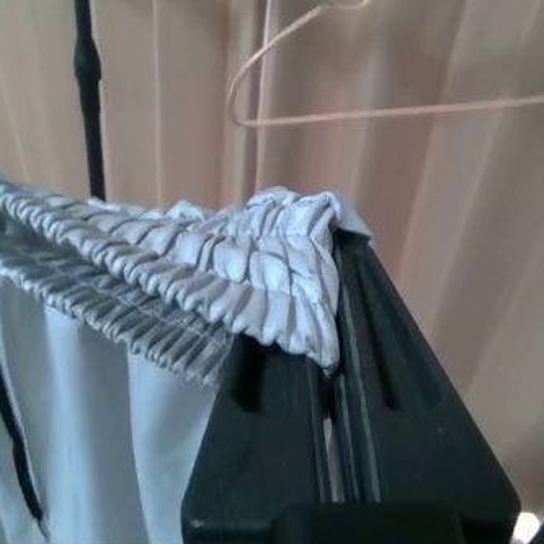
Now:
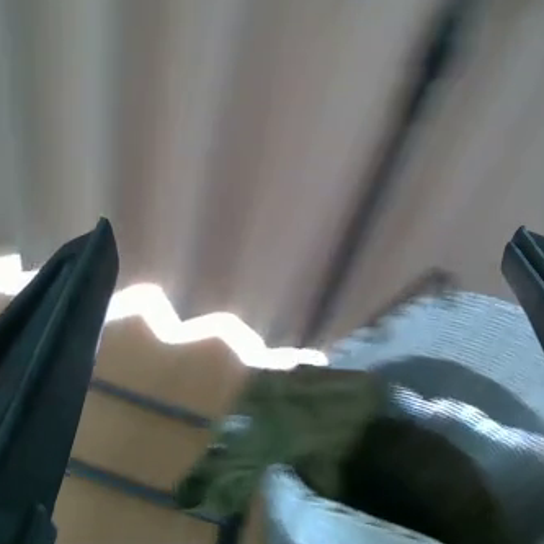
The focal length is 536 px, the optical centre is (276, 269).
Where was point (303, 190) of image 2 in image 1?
[527, 358]
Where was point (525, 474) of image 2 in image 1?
out of view
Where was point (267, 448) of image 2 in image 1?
out of view
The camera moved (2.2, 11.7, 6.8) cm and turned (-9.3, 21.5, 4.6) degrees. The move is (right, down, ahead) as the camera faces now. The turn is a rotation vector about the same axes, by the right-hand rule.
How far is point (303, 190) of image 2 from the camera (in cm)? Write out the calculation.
In image 1: (527, 358)
Lens distortion: small
Without the rotation = (527, 358) rotated by (9.3, -21.5, -4.6) degrees = (310, 255)
Disparity in y = 255 - 190 = 65 px
Pixels from centre = 255 - 269 = -14 px
Depth = (focal length * move down - pixels from centre * move ahead) / disparity = (536 * 11.7 - (-14) * 6.8) / 65 = (6271.2 - (-95.2)) / 65 = 6366.4 / 65 = 97.9 cm
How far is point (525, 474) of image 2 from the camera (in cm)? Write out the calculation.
In image 1: out of view, so can't triangulate
Depth by eye: about 83.1 cm
